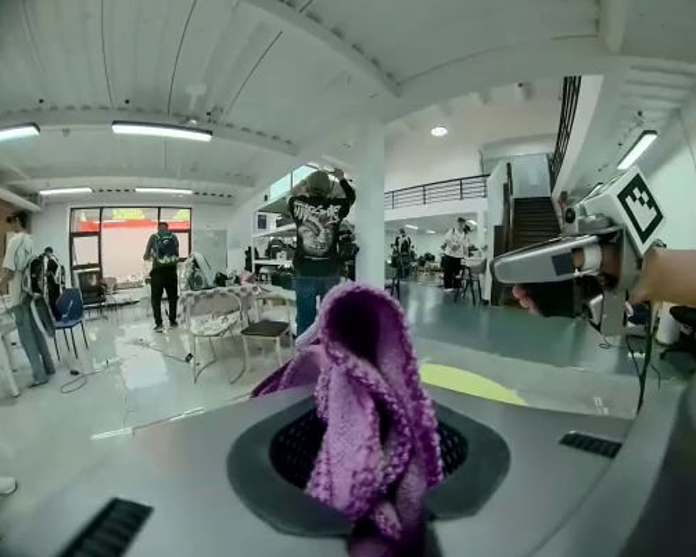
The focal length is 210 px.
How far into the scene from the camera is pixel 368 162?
6.786 feet

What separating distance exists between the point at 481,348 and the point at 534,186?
7581 millimetres

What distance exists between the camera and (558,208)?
387.7 cm

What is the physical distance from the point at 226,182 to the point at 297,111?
2837mm

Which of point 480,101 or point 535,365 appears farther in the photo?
point 480,101

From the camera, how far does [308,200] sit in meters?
1.469

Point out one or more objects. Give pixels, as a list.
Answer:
- cloth [366, 401]

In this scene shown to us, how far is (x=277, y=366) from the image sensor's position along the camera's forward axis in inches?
79.78

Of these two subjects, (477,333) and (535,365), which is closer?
(535,365)

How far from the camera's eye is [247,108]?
6.729 ft

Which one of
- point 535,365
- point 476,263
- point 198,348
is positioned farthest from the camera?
point 476,263

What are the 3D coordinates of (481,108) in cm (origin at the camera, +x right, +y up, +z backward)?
(464.9, 616.3, -534.7)

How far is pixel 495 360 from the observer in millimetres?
1379

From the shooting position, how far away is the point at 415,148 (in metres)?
7.485

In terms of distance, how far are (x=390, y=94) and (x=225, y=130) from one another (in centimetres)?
222.8

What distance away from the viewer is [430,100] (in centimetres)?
154.4

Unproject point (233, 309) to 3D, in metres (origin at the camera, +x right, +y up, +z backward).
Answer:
(-1.248, -0.338, -2.154)

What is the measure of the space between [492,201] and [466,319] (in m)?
2.130
